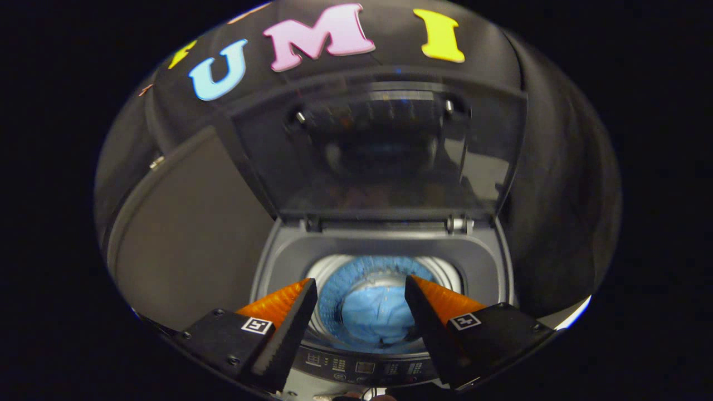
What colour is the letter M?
Pink
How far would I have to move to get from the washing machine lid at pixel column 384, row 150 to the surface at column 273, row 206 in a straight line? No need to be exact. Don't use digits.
twenty-six centimetres
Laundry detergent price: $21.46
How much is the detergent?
The detergent costs $21.46.
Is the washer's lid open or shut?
The washer's lid is open.
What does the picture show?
A wide-angle view past two gripper fingers of a top-loading washing machine with blue fabric inside and colourful letters above it.
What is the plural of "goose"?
Geese
